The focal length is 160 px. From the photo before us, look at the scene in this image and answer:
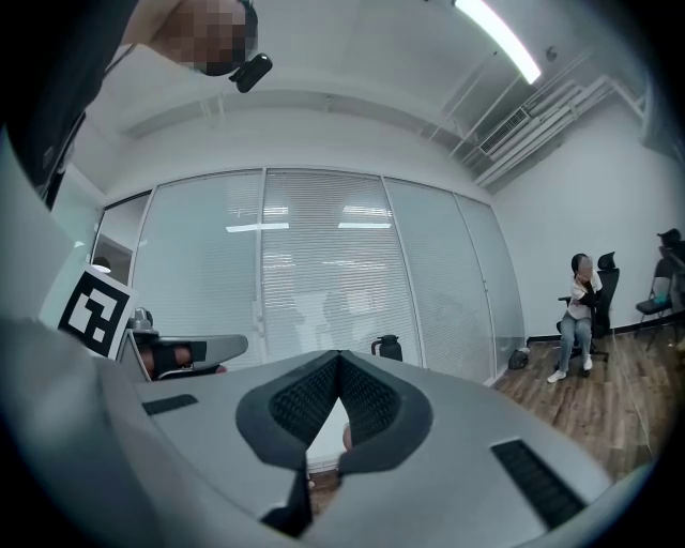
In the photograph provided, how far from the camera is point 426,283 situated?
1271mm

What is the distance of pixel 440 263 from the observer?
1362 mm

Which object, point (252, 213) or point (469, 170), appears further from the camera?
point (469, 170)

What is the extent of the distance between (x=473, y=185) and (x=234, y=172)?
319.7 cm

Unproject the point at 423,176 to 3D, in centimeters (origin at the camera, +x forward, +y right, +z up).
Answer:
(167.0, 97.9, 115.9)

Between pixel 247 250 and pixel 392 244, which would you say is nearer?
pixel 247 250

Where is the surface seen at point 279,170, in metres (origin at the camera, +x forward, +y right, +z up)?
(1.263, -0.560, 0.910)

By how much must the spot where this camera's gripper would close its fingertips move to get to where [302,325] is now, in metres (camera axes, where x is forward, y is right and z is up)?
(0.885, -0.249, -0.294)

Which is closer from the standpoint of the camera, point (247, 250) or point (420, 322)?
point (247, 250)

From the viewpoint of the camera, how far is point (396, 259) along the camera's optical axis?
126.5 cm

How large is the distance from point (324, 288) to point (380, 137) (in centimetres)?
206.1

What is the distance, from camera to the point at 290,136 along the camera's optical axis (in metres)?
1.410

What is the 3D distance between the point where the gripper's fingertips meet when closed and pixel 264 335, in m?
1.002

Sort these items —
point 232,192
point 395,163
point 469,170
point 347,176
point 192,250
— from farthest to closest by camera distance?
point 469,170 > point 395,163 > point 347,176 > point 232,192 > point 192,250

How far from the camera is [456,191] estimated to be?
5.771 ft

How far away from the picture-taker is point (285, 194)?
3.975 feet

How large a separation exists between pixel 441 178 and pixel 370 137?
3.464ft

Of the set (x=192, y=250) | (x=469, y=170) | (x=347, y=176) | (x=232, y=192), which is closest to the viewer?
(x=192, y=250)

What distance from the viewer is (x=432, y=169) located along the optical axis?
177.5cm

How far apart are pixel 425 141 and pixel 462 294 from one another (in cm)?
238.1

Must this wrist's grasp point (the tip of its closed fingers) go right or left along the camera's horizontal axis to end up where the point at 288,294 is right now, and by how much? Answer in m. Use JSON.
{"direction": "left", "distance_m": 0.346}

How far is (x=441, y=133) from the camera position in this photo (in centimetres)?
190.0

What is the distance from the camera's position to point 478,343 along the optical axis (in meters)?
1.245

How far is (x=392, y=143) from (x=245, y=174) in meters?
1.794

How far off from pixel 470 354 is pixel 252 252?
205.9cm

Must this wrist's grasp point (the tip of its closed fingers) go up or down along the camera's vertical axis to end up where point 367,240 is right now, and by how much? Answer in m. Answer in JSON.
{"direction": "up", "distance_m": 0.303}

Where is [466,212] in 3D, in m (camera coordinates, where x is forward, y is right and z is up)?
(1.705, 1.584, 0.761)
